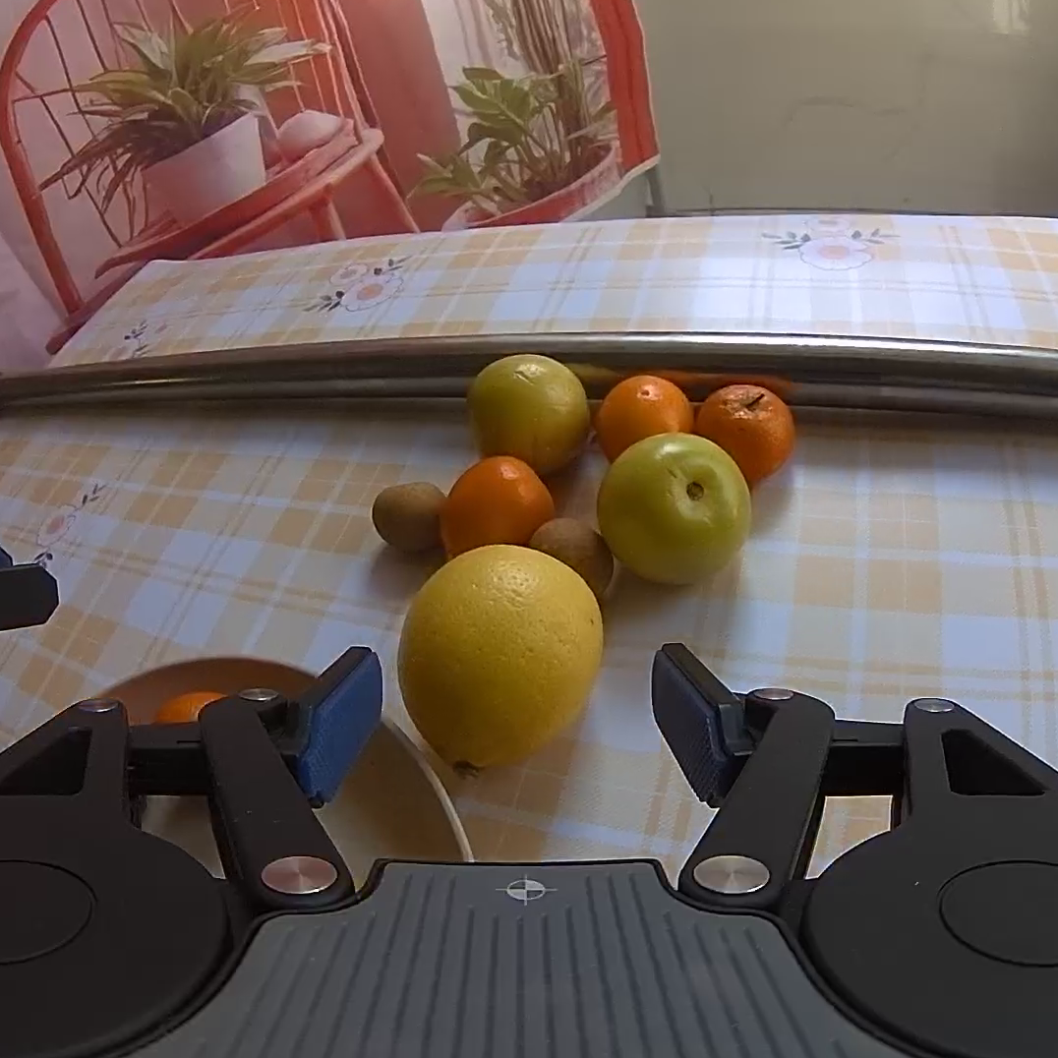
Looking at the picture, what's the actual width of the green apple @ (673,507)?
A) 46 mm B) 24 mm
A
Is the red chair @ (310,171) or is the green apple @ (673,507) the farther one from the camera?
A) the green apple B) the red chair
B
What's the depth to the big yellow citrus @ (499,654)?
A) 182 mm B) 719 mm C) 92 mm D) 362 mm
A
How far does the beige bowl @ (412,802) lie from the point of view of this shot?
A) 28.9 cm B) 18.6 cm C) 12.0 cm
B
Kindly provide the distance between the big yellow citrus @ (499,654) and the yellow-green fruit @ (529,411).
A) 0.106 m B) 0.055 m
A
